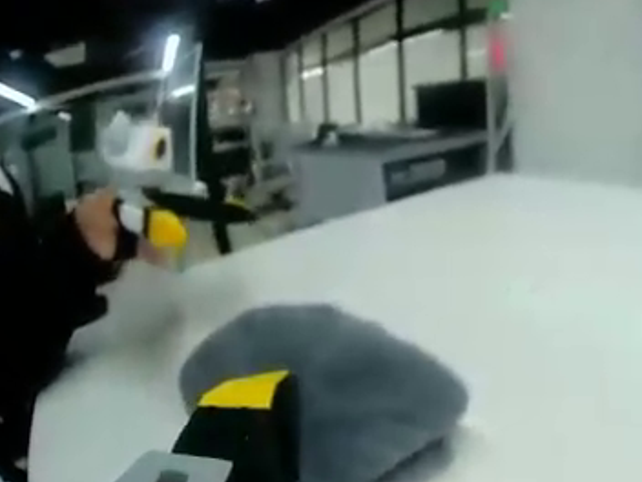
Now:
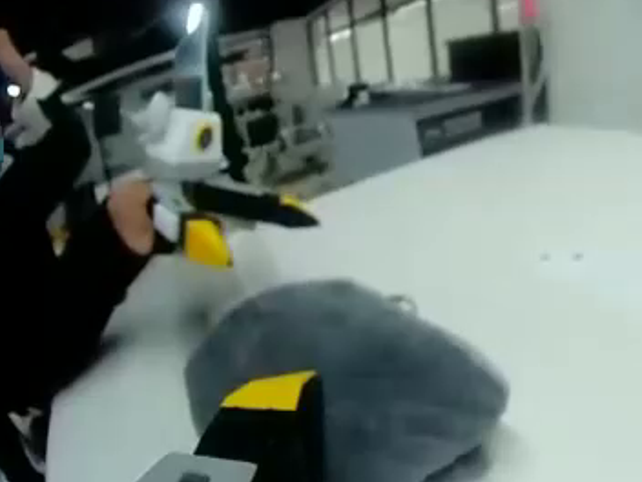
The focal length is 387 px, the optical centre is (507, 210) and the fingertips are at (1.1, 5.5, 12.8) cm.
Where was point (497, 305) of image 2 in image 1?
[458, 329]
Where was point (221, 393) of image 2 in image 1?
[198, 393]
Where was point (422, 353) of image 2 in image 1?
[390, 358]
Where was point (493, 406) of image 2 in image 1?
[456, 402]
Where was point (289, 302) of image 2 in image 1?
[262, 320]
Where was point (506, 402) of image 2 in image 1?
[468, 404]
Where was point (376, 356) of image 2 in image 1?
[347, 360]
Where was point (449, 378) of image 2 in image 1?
[418, 378]
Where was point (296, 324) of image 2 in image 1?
[269, 336]
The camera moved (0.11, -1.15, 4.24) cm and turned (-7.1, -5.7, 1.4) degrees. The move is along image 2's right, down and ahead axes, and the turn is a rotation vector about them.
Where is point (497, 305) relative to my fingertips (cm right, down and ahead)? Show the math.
Match in image 1: (458, 329)
Lens distortion: too large to triangulate
Depth by eye ≈ 32.7 cm
Right of the camera ≈ -0.9 cm
Down from the camera ≈ 8.3 cm
Offset = (right, down, depth) − fingertips = (-0.9, 8.3, 32.7) − (1.1, 5.5, 12.8) = (-2.0, 2.8, 19.9) cm
Between the fingers? no
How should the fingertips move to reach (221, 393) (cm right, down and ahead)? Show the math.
Match in image 1: (198, 393)
Lens distortion: large, but it mostly cancels out here
With the camera's turn undone = (198, 393) rotated by (7.1, 5.7, -1.4) degrees = (272, 333)
Parallax in y = 333 − 393 = -60 px
Pixels from centre = 333 − 210 = 123 px
Depth = (focal length × move down − pixels from centre × move ahead) ÷ parallax = (387 × (-1.15) − 123 × 4.24) ÷ (-60) = (-445.05 − 521.52) ÷ (-60) = -966.57 ÷ (-60) = 16.1 cm
Right of the camera ≈ -16.8 cm
Down from the camera ≈ 10.7 cm
Offset = (right, down, depth) − fingertips = (-16.8, 10.7, 16.1) − (1.1, 5.5, 12.8) = (-17.9, 5.2, 3.3) cm
Between the fingers? no
